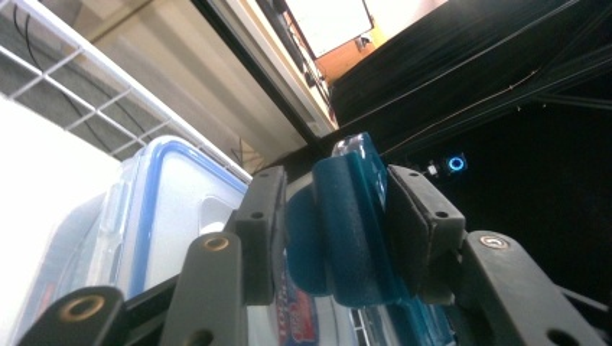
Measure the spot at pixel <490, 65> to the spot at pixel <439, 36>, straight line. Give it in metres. about 0.66 metres
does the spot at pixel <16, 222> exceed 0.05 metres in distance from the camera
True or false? true
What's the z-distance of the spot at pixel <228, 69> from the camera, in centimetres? about 139 centimetres
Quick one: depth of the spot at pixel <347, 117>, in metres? about 1.91 metres
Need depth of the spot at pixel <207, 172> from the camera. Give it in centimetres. about 15 centimetres
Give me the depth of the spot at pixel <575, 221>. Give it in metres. about 1.13 metres
